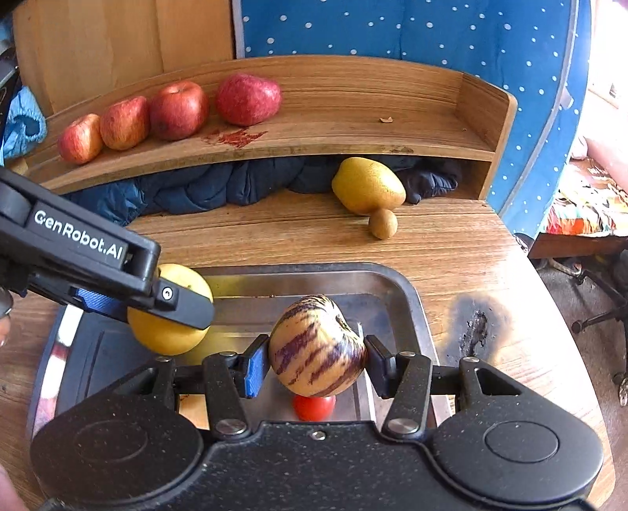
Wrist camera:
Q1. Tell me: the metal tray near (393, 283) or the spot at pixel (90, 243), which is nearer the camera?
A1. Of the metal tray near (393, 283) and the spot at pixel (90, 243), the camera is closer to the spot at pixel (90, 243).

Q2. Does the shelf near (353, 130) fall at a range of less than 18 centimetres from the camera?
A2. No.

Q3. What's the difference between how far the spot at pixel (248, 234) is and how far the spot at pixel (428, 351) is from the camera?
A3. Seen from the camera, the spot at pixel (248, 234) lies further off than the spot at pixel (428, 351) by about 9.3 centimetres.

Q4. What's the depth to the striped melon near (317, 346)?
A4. Relative to the camera, the striped melon near (317, 346) sits at a depth of 11.6 centimetres.

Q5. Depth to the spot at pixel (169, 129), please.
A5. From the lens, the spot at pixel (169, 129) is about 24.3 centimetres away.

